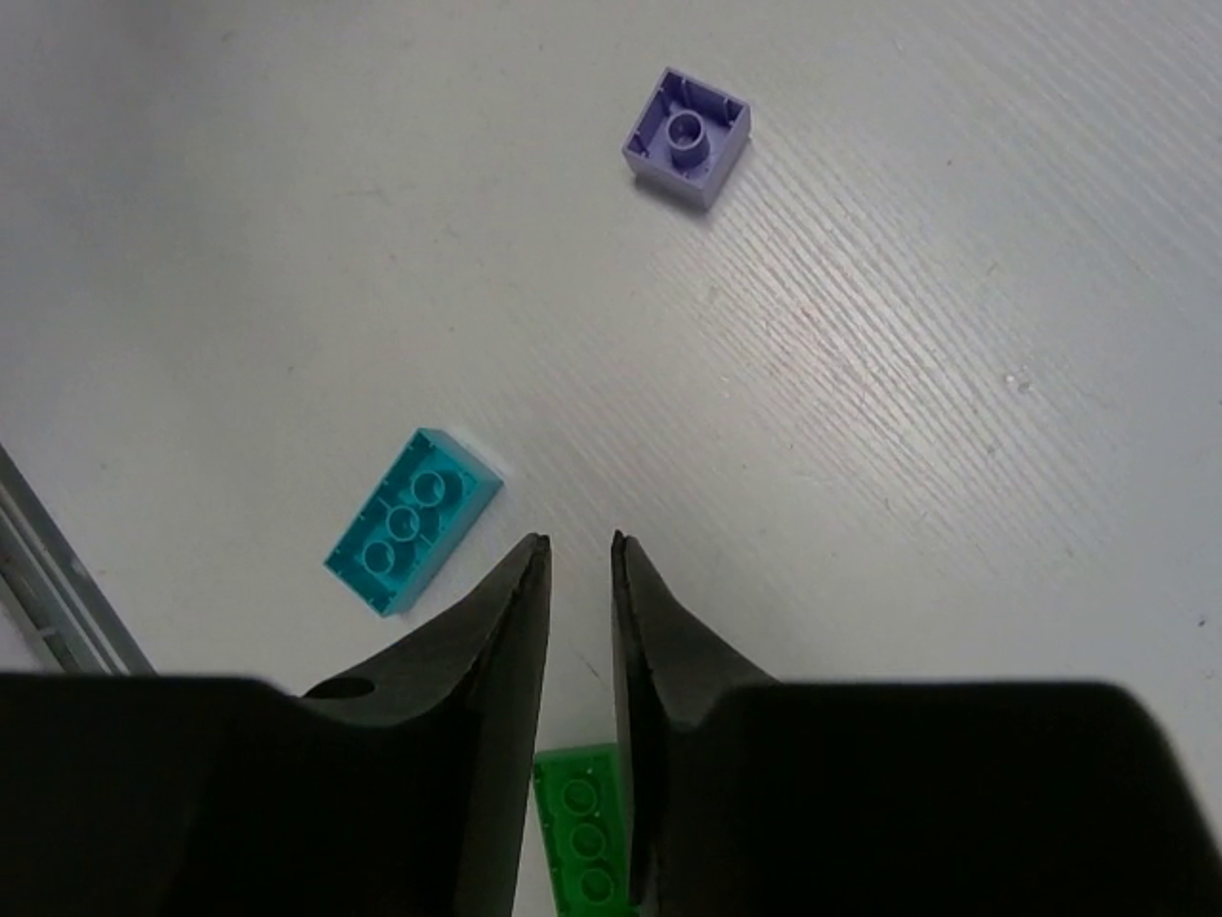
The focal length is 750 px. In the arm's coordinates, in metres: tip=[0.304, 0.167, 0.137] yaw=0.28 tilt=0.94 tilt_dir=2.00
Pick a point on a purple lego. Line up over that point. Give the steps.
Purple lego: at (684, 144)
Spot straight below the gripper: (664, 529)
Offset right in the image ≈ 0.009 m
Offset up in the image ≈ 0.135 m
Image right, in the arm's axes = (cos(yaw), sin(yaw)) = (cos(0.28), sin(0.28)) = (0.961, 0.276)
Image up, in the arm's axes = (-sin(yaw), cos(yaw)) = (-0.276, 0.961)
Move = offset right × image right + offset up × image up = 0.009 × (0.961, 0.276) + 0.135 × (-0.276, 0.961) = (-0.029, 0.132) m
Target = tip + move = (0.304, 0.167) + (-0.029, 0.132) = (0.275, 0.299) m
Distance to move = √((-0.029)² + 0.132²) = 0.135 m
Lined up before the move (within 0.02 m)? 0.135 ≥ 0.02, so no
